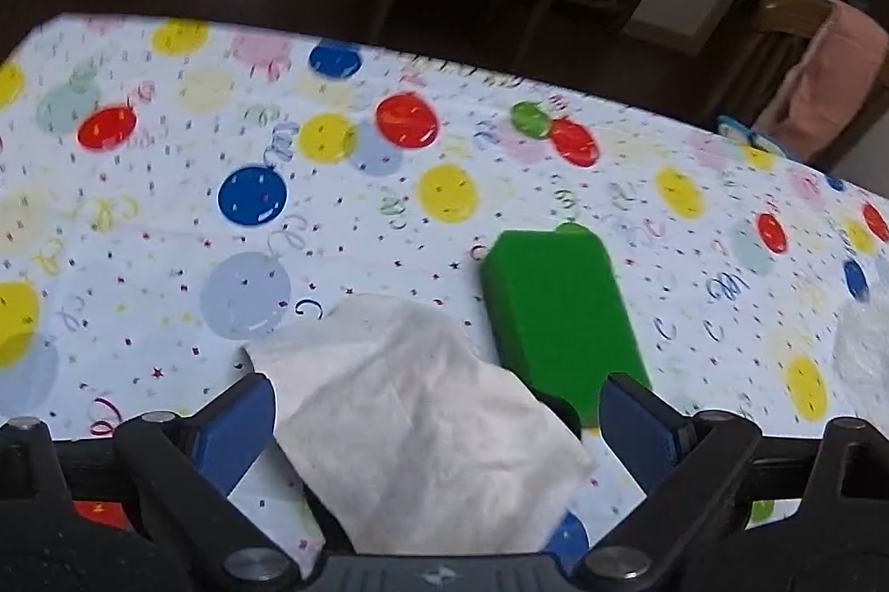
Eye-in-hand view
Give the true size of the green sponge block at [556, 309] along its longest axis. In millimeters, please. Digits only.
107
